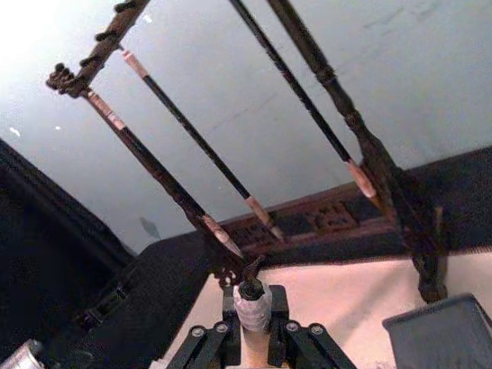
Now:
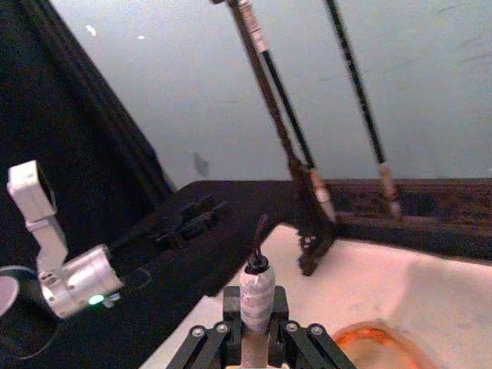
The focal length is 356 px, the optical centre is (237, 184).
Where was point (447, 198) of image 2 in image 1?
[311, 214]
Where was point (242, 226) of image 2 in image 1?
[186, 278]
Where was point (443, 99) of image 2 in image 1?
[310, 120]
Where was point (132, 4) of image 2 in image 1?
[41, 102]
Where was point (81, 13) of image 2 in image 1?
[1, 117]
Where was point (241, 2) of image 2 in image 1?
[89, 94]
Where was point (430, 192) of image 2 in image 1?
[296, 212]
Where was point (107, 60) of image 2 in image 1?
[37, 154]
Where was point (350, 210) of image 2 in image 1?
[252, 243]
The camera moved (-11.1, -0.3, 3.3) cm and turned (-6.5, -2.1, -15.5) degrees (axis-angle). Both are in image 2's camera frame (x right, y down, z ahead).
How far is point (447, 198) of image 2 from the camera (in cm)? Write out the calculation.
Match in image 1: (311, 214)
Lens distortion: small
Without the rotation = (311, 214) rotated by (6.5, 2.1, 15.5) degrees = (319, 195)
Shift in x = 319 − 447 = -128 px
Pixels from centre = 319 − 237 = 82 px
Depth = (focal length × move right − pixels from centre × move ahead) / shift = (356 × (-11.1) − 82 × 3.3) / (-128) = (-3951.6 − 270.6) / (-128) = -4222.2 / (-128) = 33.0 cm
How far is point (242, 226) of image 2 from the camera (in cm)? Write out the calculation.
Match in image 1: (186, 278)
Lens distortion: small
Without the rotation = (186, 278) rotated by (6.5, 2.1, 15.5) degrees = (183, 221)
Shift in x = 183 − 242 = -59 px
Pixels from centre = 183 − 237 = -54 px
Depth = (focal length × move right − pixels from centre × move ahead) / shift = (356 × (-11.1) − (-54) × 3.3) / (-59) = (-3951.6 − (-178.2)) / (-59) = -3773.4 / (-59) = 64.0 cm
